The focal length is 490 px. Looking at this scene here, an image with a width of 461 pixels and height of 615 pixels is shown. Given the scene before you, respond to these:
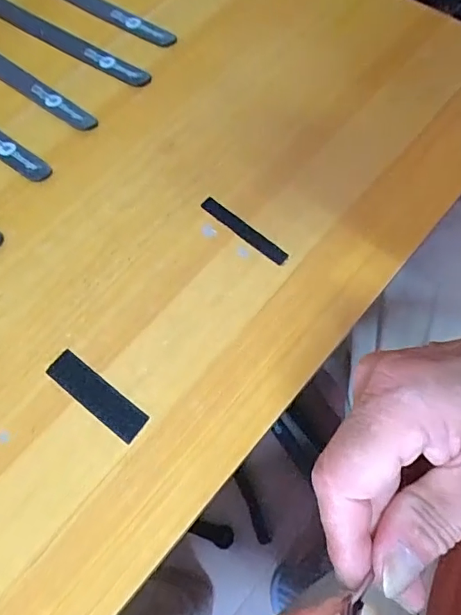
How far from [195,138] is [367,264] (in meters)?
0.154

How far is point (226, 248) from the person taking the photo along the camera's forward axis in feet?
1.077

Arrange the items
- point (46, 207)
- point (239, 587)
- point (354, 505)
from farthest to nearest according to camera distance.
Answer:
point (239, 587) → point (46, 207) → point (354, 505)

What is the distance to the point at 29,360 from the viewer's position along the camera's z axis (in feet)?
0.985

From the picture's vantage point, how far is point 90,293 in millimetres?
321

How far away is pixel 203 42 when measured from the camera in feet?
1.355

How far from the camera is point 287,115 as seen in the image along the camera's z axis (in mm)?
368

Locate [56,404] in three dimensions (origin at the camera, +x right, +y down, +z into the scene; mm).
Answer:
(-104, 58, 288)

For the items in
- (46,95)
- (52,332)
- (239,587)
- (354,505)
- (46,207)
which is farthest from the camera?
(239,587)

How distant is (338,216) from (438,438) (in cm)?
20.4

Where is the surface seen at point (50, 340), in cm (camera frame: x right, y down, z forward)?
(-11.4, 2.1, 30.4)

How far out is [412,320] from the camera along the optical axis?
387mm

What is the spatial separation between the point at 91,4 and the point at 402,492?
17.50 inches

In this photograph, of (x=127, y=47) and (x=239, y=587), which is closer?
(x=127, y=47)

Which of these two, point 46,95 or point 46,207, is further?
point 46,95

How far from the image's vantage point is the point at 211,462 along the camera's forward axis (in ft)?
0.901

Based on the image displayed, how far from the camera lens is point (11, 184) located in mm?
348

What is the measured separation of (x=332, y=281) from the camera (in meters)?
0.320

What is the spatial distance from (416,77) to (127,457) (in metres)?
0.361

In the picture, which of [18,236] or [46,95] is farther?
[46,95]

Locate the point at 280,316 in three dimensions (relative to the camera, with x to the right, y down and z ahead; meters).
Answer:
(0.031, 0.006, 0.310)

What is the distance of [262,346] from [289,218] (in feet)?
0.308

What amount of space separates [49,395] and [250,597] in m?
0.546
